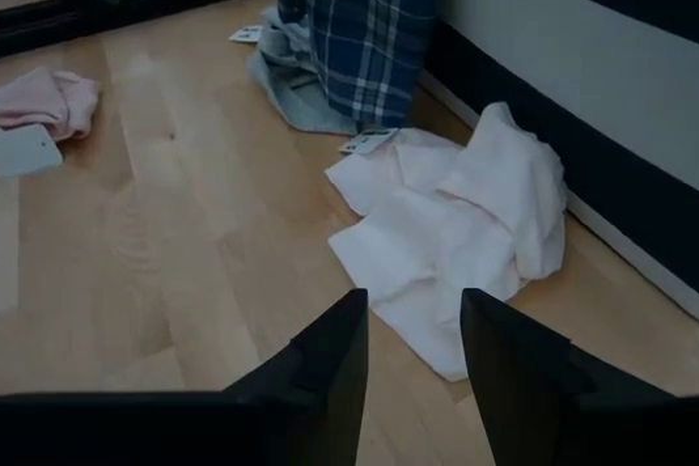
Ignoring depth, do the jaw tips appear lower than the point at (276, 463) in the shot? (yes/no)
No
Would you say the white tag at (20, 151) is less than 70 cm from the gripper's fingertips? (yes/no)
Yes
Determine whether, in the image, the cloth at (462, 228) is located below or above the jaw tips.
Above
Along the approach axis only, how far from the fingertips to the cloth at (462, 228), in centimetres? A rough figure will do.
13 cm
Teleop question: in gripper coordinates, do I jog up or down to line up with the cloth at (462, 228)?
Down
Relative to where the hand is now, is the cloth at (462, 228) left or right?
Right
